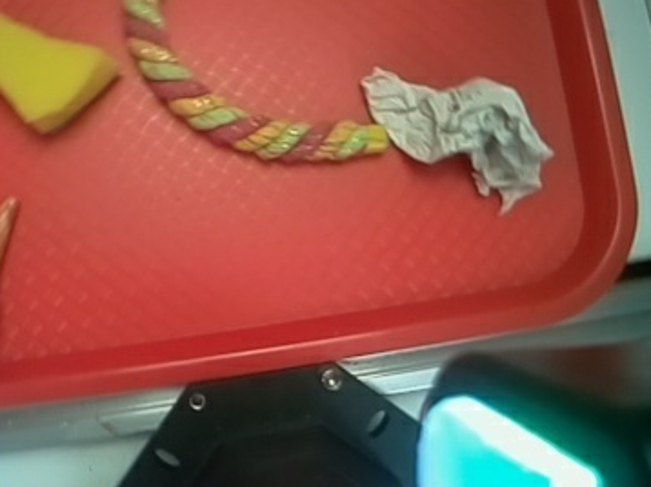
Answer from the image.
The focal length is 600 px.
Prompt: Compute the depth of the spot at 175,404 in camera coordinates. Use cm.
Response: Depth: 25.3 cm.

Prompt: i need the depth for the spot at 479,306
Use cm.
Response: Approximately 28.4 cm.

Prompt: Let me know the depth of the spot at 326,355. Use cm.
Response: Its depth is about 26.5 cm.

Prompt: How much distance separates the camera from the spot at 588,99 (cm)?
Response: Estimated at 29.8 cm.

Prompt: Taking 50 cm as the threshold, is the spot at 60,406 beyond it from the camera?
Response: no

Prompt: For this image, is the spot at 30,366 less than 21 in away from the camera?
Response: yes

